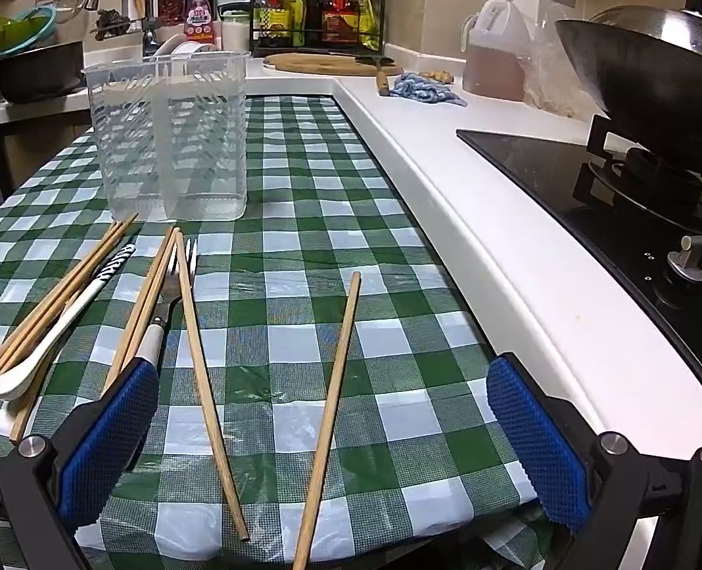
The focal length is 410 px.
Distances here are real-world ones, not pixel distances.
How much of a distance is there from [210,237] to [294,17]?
1012 mm

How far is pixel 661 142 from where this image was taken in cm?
28.8

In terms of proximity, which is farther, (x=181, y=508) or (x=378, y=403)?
(x=378, y=403)

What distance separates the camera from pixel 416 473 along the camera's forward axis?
18.6 cm

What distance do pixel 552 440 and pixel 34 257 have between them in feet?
1.302

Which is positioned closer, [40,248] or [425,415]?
[425,415]

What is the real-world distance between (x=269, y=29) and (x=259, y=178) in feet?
2.763

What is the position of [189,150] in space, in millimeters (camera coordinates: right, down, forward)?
(-143, -118, 325)

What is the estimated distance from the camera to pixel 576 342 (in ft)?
0.614

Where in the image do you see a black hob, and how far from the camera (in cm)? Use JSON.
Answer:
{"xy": [617, 208], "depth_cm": 32.6}

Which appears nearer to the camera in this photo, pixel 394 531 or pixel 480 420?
pixel 394 531

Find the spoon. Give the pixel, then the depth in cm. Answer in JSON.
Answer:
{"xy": [46, 346], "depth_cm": 20.2}

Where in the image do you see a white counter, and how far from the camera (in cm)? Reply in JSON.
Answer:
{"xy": [453, 187], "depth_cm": 33.2}

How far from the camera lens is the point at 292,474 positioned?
181 mm

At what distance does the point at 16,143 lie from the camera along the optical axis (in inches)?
26.49

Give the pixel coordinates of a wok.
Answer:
(678,89)

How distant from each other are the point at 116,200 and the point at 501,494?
39.6 centimetres

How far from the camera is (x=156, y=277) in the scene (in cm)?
28.1

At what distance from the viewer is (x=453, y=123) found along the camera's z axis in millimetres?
517

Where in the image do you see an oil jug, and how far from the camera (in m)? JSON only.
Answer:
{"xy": [496, 49], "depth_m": 0.695}

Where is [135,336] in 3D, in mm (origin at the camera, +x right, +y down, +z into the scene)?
(-138, 36, 232)

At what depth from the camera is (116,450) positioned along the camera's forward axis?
0.079m
